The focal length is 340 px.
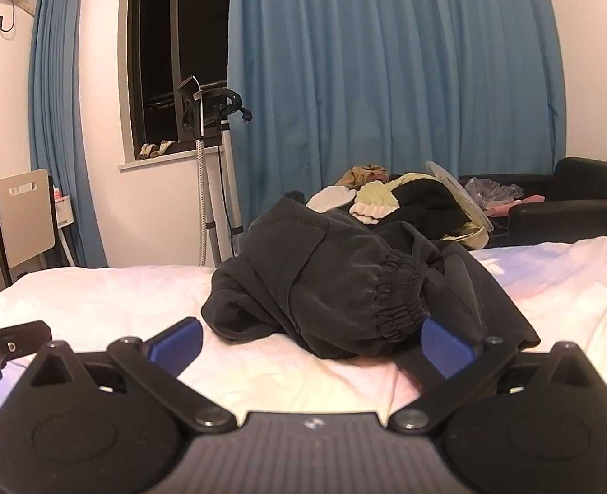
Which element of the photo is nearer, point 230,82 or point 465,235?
point 465,235

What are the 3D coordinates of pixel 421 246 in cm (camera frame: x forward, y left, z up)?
(48.1, -17.6, 0.0)

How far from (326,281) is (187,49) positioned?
70.91 inches

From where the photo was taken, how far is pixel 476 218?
1148 mm

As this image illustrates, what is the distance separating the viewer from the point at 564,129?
1344 millimetres

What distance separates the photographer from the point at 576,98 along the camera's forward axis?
1.196 meters

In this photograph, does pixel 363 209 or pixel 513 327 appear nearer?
pixel 513 327

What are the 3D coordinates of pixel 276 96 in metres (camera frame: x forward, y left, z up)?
(1.475, 0.133, 0.704)

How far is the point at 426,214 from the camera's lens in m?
1.112

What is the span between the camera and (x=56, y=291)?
554 mm

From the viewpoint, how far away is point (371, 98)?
146.3 cm

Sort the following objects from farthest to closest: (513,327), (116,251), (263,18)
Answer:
1. (116,251)
2. (263,18)
3. (513,327)

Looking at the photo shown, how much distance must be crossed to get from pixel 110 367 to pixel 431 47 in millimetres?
1723

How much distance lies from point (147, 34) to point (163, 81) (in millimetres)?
346

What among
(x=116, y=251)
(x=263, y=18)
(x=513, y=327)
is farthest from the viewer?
(x=116, y=251)

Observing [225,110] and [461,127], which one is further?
[461,127]

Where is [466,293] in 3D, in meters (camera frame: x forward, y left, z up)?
(0.383, -0.203, -0.059)

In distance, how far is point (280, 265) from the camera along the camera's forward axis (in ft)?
1.376

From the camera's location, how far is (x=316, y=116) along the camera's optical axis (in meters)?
1.502

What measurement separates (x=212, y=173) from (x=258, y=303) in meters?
1.118

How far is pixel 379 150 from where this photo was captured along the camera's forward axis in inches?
60.63

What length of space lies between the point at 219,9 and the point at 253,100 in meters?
0.650

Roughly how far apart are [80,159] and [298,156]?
1.388m
